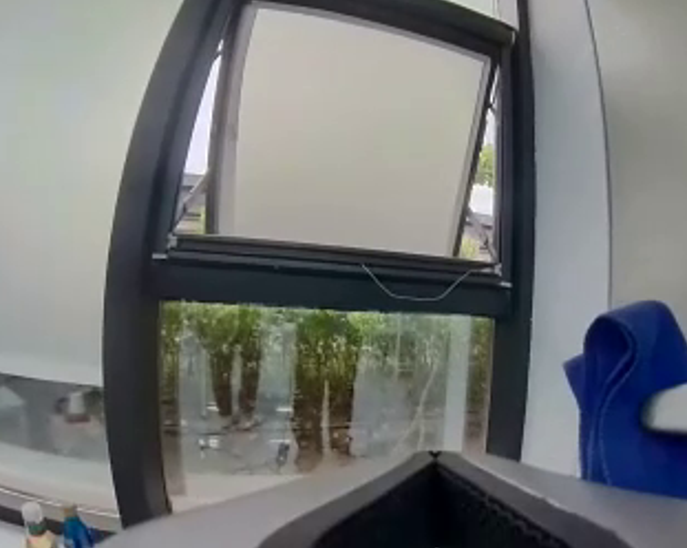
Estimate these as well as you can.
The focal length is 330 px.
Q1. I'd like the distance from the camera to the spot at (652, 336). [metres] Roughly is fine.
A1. I'd estimate 0.12 metres.

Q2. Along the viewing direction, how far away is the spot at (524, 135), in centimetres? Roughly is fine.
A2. It's 82 centimetres away.

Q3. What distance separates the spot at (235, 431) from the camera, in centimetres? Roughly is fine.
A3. Looks like 85 centimetres.

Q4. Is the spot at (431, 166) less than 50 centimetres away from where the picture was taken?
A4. no

